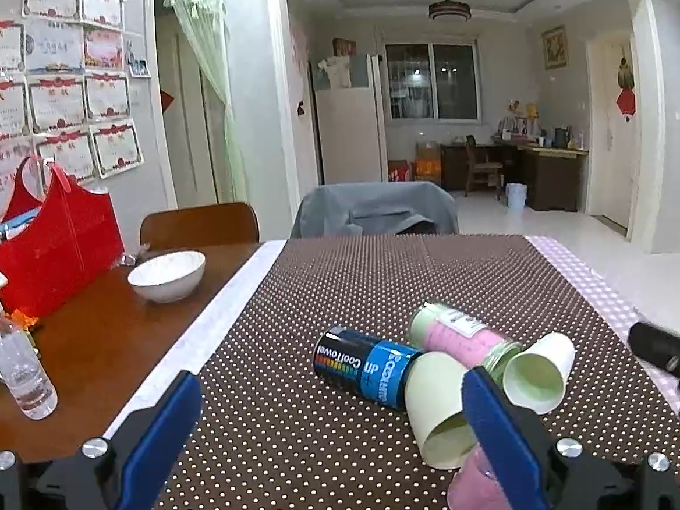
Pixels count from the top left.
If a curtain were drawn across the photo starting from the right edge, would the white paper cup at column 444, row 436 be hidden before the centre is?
yes
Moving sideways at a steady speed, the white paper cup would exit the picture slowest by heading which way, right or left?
left
